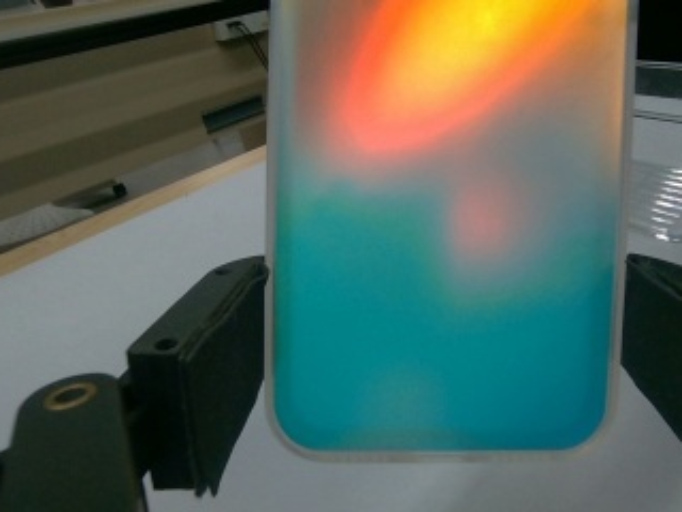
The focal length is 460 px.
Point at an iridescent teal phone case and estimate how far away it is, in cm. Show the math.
Position in the image: (448, 101)
Edge pixels: (269, 228), (621, 228)
Apparent size = 621 - 269 = 352 px
Physical size ~ 7.1 cm
Distance from the camera = focal length * physical size / apparent size = 460 * 7.1 / 352 = 9.3 cm
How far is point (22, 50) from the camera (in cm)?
82.4
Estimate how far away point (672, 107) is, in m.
0.315
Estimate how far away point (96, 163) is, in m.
1.251
